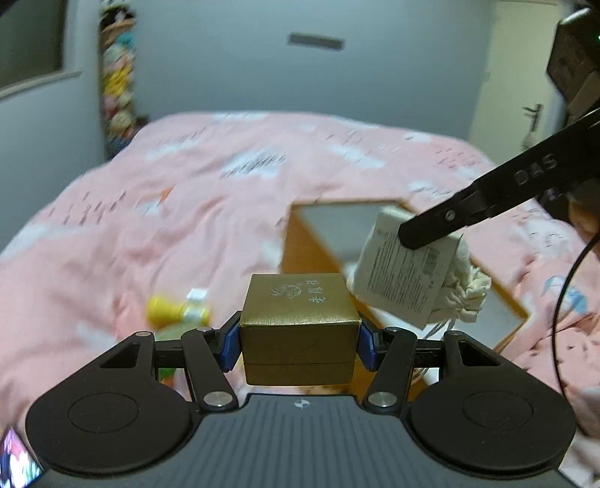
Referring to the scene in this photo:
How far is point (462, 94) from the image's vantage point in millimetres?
1934

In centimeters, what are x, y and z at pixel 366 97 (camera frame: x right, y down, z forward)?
(51.9, -121.4, 191.7)

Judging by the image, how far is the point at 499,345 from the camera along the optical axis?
0.25 metres

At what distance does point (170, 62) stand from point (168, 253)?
1896mm

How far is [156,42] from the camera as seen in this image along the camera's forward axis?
137.6cm

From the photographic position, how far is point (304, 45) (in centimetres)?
162.1

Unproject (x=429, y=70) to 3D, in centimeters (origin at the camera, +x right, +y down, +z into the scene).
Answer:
(108.0, -151.6, 179.1)

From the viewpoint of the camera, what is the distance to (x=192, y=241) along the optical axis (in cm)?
42.5

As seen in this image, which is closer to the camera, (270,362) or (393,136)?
(270,362)

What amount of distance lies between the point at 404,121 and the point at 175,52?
188.6 cm

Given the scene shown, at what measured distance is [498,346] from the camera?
0.25 m

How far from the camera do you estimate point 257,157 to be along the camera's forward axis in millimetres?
697

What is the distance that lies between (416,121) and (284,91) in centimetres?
114.3

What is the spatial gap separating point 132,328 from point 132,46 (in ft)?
6.77

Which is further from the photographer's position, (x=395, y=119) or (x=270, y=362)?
(x=395, y=119)

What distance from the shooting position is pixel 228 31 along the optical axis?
146.3cm

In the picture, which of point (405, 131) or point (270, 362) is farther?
point (405, 131)

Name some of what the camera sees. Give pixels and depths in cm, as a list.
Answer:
- gold square cardboard gift box (297, 326): 12.0 cm
